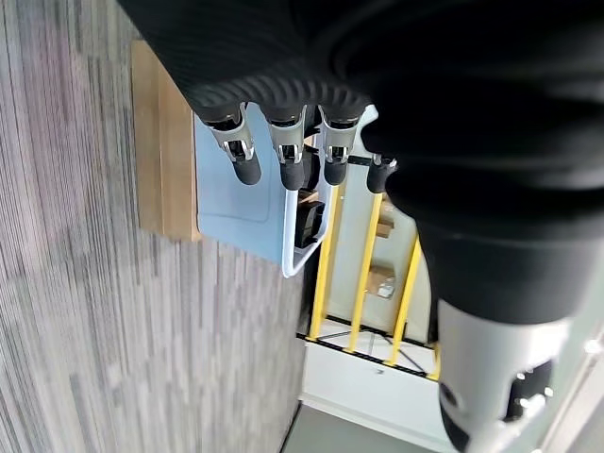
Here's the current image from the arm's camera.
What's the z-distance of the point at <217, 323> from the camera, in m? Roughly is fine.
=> 1.17 m.
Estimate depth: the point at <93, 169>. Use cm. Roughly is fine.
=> 59 cm.
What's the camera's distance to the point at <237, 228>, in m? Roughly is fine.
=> 0.66 m.
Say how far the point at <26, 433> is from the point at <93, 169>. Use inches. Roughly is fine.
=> 21 in.
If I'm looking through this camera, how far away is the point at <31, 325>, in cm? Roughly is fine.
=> 54 cm.
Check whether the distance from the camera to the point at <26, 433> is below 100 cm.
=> Yep.
